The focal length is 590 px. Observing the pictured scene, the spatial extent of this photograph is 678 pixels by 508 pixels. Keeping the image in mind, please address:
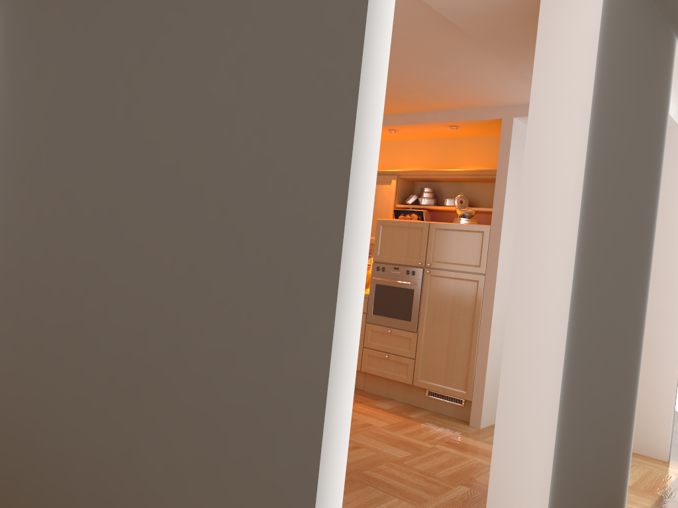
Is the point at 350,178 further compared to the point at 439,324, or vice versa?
the point at 439,324

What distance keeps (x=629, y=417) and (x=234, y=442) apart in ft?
8.11

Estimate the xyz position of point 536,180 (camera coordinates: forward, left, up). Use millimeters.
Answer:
(2386, -803, 297)

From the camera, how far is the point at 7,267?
2.54 meters

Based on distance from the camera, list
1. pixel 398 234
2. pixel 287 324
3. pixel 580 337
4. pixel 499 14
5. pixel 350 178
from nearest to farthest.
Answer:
pixel 350 178 < pixel 287 324 < pixel 580 337 < pixel 499 14 < pixel 398 234

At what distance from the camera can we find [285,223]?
57.4 inches

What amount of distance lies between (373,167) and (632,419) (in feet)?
8.51

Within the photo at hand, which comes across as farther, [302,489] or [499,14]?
[499,14]

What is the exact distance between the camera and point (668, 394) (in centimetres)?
454

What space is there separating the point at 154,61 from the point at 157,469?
1.27 meters

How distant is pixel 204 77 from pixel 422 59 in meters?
2.58

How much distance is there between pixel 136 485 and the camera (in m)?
1.81

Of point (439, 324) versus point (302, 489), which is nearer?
point (302, 489)

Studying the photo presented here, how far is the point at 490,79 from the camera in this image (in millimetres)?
4229

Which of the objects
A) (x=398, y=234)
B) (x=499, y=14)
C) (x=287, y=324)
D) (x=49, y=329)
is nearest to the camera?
(x=287, y=324)

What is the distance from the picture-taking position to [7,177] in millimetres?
2599

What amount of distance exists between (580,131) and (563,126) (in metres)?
0.07

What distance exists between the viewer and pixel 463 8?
2.86m

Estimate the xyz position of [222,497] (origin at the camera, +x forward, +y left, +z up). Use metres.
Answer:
(1.55, 0.31, -0.64)

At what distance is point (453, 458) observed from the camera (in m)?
4.08

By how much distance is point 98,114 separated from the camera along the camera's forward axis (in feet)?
6.90

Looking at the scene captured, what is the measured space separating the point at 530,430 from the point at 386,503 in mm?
1220

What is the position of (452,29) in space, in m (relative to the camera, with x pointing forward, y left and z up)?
(3.39, -0.66, 1.30)
